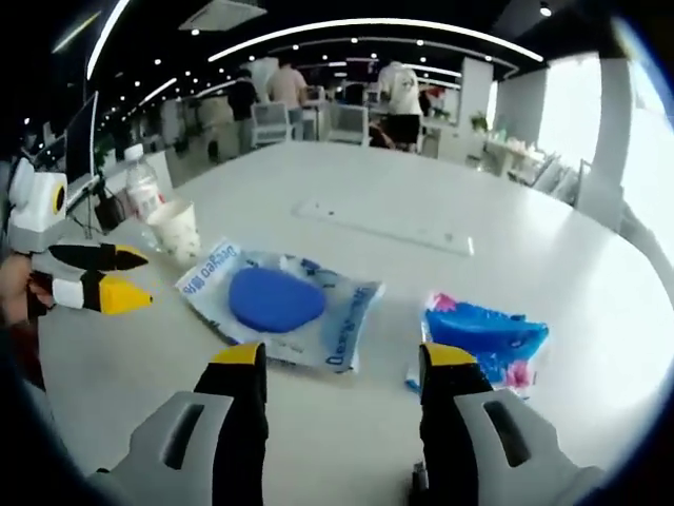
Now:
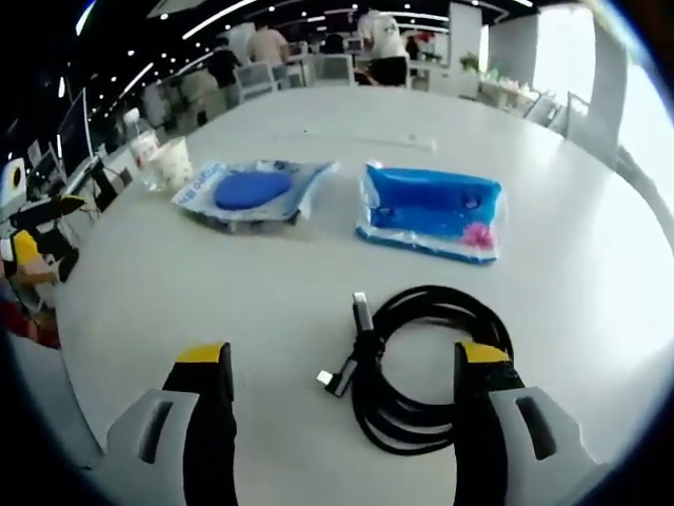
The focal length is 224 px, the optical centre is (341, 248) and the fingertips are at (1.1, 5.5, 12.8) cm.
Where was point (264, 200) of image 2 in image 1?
[295, 325]
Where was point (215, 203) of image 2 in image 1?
[231, 311]
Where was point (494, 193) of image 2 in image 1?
[541, 336]
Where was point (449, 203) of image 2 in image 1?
[497, 345]
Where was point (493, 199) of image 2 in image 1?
[539, 342]
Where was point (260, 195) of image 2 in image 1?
[289, 316]
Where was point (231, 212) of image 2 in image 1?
[252, 333]
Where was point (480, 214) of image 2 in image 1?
[522, 352]
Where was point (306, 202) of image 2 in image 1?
[356, 353]
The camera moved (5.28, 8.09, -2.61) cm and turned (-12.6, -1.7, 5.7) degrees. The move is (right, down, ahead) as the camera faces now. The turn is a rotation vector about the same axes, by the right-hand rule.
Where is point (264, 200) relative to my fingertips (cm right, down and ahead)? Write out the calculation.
Match in image 1: (295, 325)
Lens distortion: too large to triangulate
Estimated depth ≈ 22.8 cm
Right of the camera ≈ -8.3 cm
Down from the camera ≈ -5.2 cm
Offset = (right, down, depth) - fingertips = (-8.3, -5.2, 22.8) - (1.1, 5.5, 12.8) = (-9.4, -10.7, 10.0) cm
Is that point where the fingertips would close? no
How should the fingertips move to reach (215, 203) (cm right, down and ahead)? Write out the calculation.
Match in image 1: (231, 311)
Lens distortion: too large to triangulate
Estimated depth ≈ 23.9 cm
Right of the camera ≈ -15.4 cm
Down from the camera ≈ -5.5 cm
Offset = (right, down, depth) - fingertips = (-15.4, -5.5, 23.9) - (1.1, 5.5, 12.8) = (-16.5, -11.0, 11.1) cm
Is that point where the fingertips would close? no
